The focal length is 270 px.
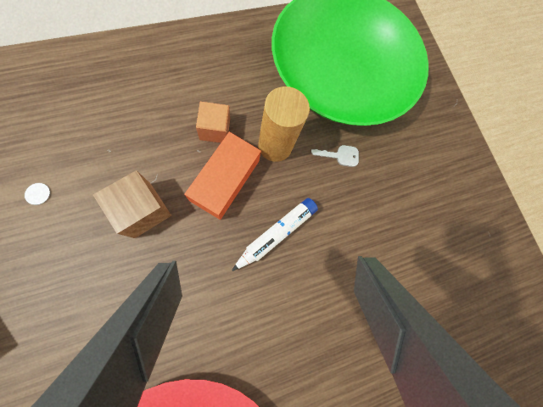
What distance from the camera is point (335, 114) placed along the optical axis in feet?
1.039

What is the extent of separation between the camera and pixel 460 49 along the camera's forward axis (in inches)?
54.54

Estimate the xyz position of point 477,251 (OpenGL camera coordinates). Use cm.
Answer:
(24.0, -5.6, -31.5)

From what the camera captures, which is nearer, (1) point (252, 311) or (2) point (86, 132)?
(1) point (252, 311)

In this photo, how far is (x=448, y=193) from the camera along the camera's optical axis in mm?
328

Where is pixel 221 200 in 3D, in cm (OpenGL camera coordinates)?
(-4.8, 0.3, -26.3)

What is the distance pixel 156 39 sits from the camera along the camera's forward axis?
0.327m

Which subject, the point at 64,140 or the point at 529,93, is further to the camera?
the point at 529,93

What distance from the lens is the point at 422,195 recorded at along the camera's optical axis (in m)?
0.323

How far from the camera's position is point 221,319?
0.266 m

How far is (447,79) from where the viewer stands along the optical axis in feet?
1.204

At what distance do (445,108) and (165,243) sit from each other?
0.384m

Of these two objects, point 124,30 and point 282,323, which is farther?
point 124,30

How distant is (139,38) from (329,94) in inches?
9.43

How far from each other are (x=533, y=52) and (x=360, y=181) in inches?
74.14

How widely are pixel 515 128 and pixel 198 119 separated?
1658 millimetres

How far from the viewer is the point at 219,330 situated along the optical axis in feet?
0.865
